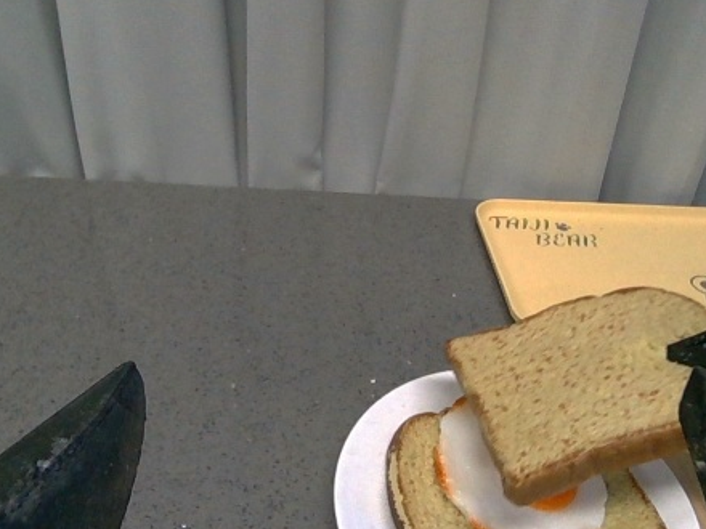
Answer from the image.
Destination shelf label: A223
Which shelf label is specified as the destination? Shelf label A223
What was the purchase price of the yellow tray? The price of the tray cannot be determined from the photograph.
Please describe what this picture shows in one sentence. A gripper is positioned over a speckled grey surface where a slice of bread is held above a white plate bearing another slice and a fried egg, with a yellow tray and a pale grey curtain behind.
what depth is point (93, 407) at
In metres, please. No need to be exact. 0.08 m
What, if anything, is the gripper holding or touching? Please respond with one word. Bread
